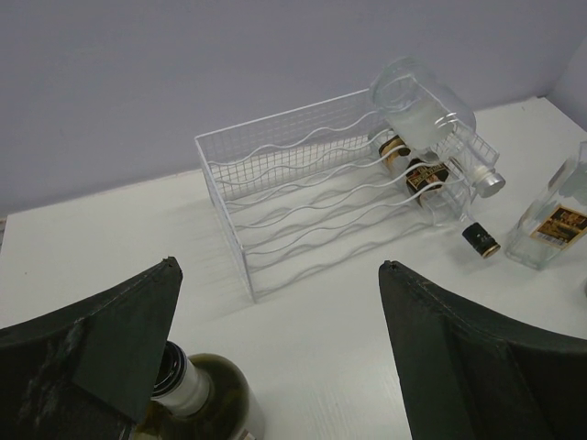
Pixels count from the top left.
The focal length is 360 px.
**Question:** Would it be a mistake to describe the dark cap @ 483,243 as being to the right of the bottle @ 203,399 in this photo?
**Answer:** No

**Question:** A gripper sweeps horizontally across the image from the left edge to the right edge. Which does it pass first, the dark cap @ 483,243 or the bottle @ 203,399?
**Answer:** The bottle

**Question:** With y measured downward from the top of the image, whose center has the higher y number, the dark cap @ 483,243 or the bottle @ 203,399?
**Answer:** The bottle

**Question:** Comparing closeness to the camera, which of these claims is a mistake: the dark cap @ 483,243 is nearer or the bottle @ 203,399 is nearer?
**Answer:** The dark cap is nearer

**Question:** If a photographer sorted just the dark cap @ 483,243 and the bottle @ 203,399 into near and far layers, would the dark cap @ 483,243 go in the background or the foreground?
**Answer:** The background

